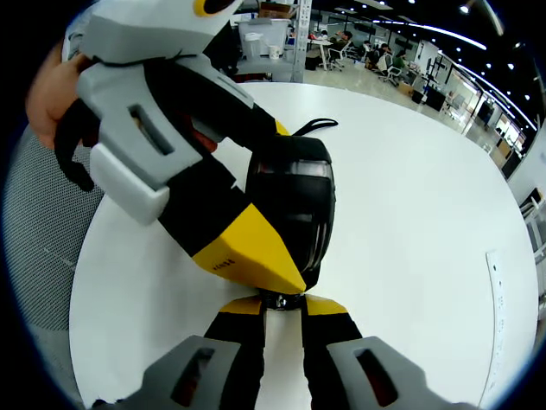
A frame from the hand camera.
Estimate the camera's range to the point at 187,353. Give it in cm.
Maybe 4.6 centimeters.

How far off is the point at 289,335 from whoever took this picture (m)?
The camera is 0.106 meters from the point at 289,335.

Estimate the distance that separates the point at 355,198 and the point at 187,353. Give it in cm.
About 18.6 centimeters.

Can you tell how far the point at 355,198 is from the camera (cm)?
It's roughly 17.6 centimeters from the lens.

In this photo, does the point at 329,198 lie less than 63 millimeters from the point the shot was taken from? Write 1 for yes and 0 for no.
0

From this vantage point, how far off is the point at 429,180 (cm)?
Its depth is about 19.9 centimeters.

